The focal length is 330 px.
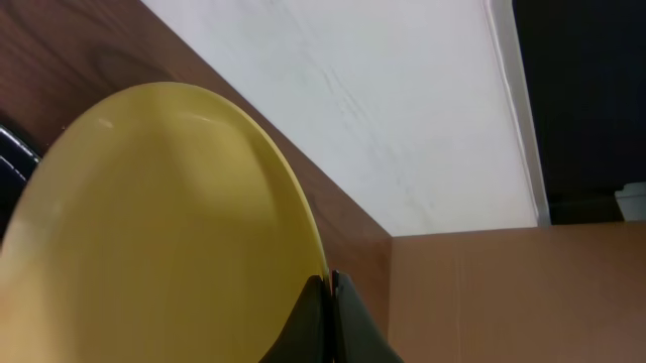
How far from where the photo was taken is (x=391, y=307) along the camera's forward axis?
845 millimetres

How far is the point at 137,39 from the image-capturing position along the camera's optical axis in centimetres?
39.5

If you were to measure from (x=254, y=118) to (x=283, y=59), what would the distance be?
0.432 ft

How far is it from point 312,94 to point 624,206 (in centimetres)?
67.5

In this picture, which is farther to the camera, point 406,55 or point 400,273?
point 400,273

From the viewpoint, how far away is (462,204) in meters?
0.729

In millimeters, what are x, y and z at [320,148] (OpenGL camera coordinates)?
(1, 61, -636)

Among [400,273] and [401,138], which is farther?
[400,273]

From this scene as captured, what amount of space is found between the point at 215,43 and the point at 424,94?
304 millimetres

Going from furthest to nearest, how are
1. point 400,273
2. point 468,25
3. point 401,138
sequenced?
1. point 400,273
2. point 401,138
3. point 468,25

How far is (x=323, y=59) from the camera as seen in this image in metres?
0.448

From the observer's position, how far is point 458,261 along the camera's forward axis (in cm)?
80.7

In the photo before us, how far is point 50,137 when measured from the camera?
0.994 feet

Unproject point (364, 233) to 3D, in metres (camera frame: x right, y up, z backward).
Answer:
(0.112, -0.133, -0.817)

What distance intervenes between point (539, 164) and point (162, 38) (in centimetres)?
64.4

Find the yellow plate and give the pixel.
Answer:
(151, 232)

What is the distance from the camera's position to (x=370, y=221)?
858mm

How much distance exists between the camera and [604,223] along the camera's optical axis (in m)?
0.686
